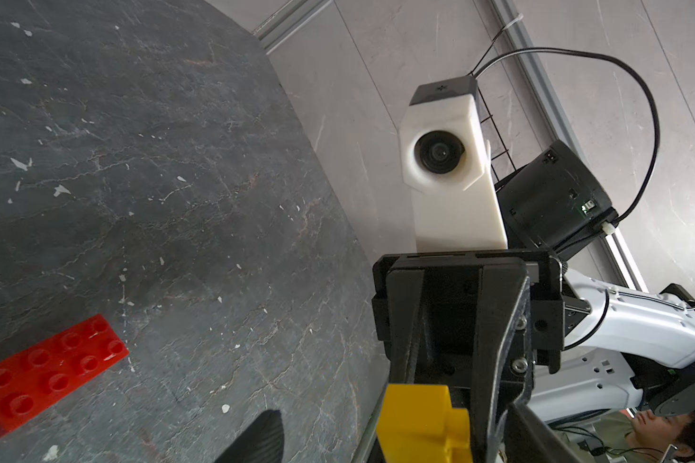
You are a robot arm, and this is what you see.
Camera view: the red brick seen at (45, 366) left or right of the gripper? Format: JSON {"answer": "left"}
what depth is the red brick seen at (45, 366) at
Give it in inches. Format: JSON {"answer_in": 6.9}
